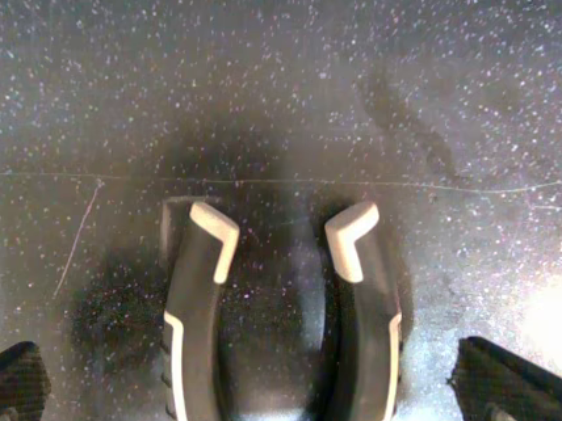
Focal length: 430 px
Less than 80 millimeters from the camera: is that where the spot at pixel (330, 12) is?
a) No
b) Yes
a) No
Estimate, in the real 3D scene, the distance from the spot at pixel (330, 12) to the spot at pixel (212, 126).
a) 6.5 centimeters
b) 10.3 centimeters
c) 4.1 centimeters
c) 4.1 centimeters
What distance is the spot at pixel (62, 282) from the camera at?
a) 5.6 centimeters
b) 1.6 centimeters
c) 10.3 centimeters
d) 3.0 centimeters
c) 10.3 centimeters
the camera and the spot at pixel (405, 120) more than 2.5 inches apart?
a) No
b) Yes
b) Yes
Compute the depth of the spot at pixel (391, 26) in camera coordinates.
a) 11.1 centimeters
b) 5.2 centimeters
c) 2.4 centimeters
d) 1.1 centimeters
a) 11.1 centimeters
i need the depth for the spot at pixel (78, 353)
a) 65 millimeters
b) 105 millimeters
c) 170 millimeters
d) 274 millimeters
b) 105 millimeters
